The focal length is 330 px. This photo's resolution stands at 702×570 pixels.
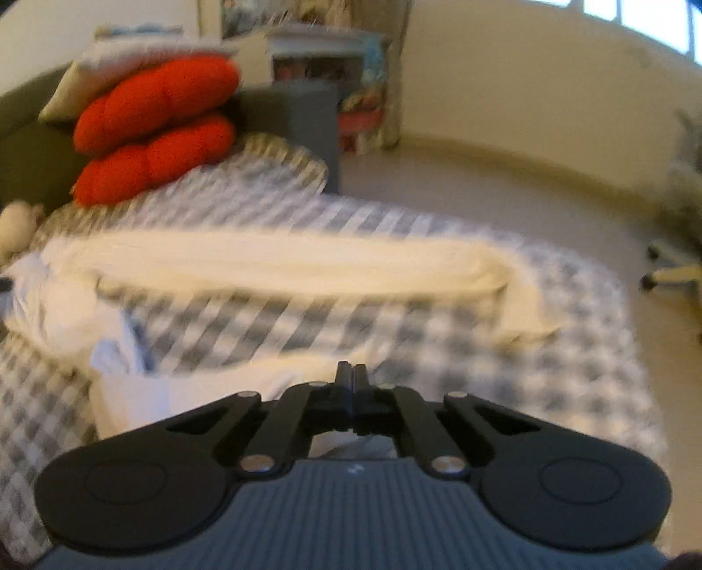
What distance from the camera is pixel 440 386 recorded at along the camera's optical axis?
7.22 inches

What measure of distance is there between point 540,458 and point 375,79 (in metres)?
1.825

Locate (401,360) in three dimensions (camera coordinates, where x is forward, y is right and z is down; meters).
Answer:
(0.200, 0.030, 0.043)

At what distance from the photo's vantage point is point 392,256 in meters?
0.267

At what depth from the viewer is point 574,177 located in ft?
5.069

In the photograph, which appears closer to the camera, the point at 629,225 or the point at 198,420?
the point at 198,420

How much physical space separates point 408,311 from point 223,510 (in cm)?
20.3

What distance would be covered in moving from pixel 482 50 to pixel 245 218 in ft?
6.155

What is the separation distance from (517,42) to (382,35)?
2.593 ft

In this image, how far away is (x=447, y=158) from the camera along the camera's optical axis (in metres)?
1.784

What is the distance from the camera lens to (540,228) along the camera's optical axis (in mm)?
1158

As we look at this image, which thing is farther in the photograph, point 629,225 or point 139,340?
point 629,225

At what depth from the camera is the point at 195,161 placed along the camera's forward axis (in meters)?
0.501

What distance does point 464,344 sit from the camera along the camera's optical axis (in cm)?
20.7

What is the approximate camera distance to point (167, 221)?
35.4 centimetres

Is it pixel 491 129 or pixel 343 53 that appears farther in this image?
pixel 491 129

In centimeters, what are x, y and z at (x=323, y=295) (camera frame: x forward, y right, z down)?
(24.8, -2.3, 0.3)

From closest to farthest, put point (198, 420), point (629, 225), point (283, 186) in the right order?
point (198, 420)
point (283, 186)
point (629, 225)

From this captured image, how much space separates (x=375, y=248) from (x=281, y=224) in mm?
125

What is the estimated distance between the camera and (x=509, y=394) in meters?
0.174

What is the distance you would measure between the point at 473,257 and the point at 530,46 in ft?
6.173

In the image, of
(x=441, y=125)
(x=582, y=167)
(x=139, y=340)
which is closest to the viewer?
(x=139, y=340)

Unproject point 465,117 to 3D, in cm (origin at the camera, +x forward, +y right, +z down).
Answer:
(171.1, 68.8, -106.2)
